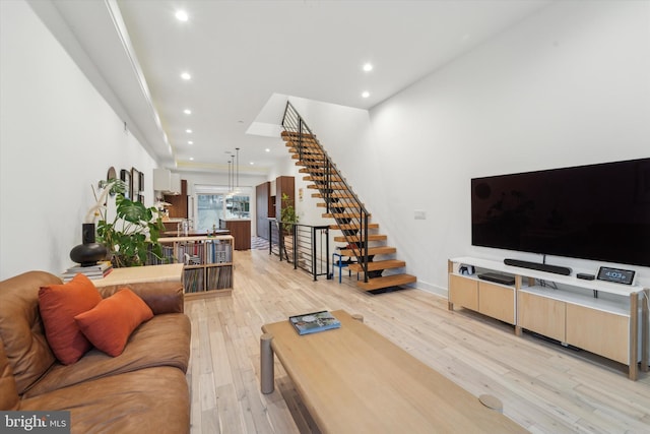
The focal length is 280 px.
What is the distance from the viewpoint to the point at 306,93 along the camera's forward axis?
15.0ft

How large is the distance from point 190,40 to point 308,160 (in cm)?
352

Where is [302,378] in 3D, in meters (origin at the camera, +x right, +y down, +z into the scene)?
(-0.11, 0.79, 1.37)

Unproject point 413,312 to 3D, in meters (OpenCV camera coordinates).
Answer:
(1.06, 1.14, 3.36)

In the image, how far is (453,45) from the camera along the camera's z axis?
3346 millimetres

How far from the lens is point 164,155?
7715 mm

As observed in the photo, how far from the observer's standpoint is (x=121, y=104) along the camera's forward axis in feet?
13.1

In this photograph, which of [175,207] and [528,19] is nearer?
[528,19]

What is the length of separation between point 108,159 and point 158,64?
4.50 ft

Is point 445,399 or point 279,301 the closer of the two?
point 445,399

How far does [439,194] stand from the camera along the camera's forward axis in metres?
3.95

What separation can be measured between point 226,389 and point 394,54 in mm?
3877

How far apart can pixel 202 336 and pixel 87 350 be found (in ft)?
4.39

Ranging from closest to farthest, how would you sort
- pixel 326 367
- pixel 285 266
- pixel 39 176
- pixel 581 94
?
pixel 326 367 < pixel 39 176 < pixel 581 94 < pixel 285 266

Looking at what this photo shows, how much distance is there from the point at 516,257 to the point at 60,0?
182 inches

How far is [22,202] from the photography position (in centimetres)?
180

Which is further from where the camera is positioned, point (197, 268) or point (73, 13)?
point (197, 268)

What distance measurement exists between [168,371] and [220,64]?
11.9 feet

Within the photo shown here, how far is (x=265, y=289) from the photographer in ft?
14.5

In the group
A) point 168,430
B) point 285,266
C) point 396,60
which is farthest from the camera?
point 285,266

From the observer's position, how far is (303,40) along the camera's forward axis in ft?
10.4

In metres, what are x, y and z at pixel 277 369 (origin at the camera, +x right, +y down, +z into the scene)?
(-0.38, 1.21, 2.23)

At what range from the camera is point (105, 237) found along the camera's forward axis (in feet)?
9.28
